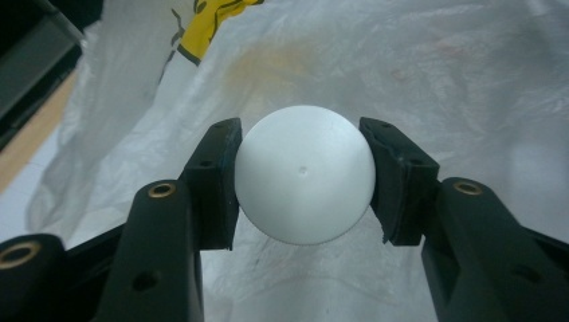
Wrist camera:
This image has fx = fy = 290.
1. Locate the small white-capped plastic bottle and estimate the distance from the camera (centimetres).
(305,175), 7.7 cm
